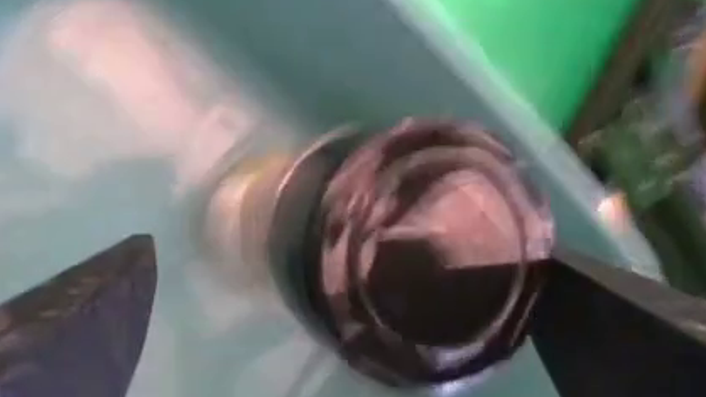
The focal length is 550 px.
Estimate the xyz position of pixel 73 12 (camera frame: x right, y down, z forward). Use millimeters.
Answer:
(-87, -58, 158)

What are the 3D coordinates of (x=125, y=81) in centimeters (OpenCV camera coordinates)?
(-7.2, -3.7, 16.4)

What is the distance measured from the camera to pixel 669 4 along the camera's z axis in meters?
0.238

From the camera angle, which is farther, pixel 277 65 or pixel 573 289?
pixel 277 65

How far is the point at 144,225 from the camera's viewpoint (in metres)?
0.166

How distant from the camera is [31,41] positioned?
0.153m

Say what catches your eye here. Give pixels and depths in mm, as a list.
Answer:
- dark-topped jar (419,247): 89 mm

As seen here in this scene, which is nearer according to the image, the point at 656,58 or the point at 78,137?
the point at 78,137

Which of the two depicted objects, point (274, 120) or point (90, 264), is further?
point (274, 120)

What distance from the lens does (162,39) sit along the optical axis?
0.552 feet

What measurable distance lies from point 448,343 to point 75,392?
0.056 metres

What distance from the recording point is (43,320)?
64mm

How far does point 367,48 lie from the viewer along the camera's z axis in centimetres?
19.6

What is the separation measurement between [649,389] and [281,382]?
12.4 centimetres

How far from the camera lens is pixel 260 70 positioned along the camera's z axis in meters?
0.181

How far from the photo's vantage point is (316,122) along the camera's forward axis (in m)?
0.188

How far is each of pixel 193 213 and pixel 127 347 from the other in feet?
0.294
